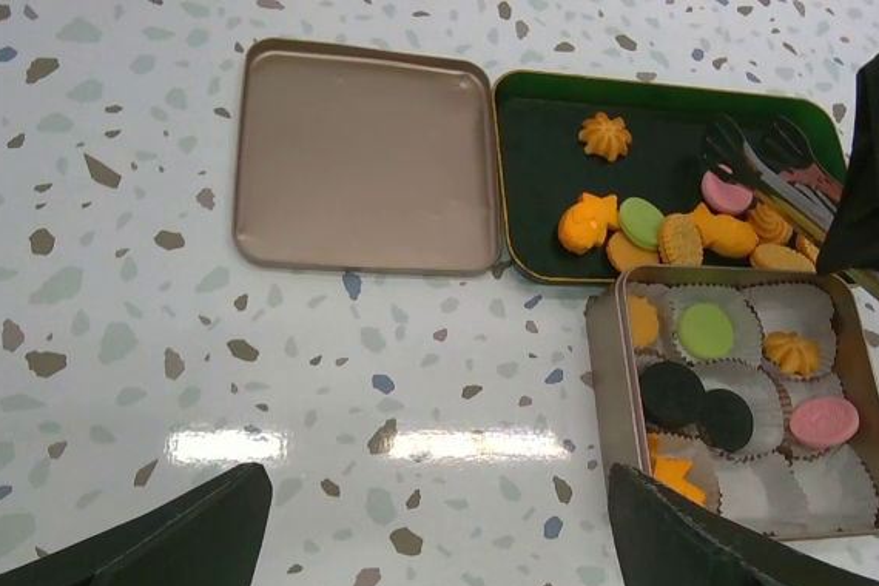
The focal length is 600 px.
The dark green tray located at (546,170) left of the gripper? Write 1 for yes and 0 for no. 0
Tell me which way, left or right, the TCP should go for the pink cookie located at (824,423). Right.
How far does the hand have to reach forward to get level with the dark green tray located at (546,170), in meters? Approx. 0.354 meters.
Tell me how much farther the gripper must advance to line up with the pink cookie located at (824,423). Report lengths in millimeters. Still 176 millimeters.
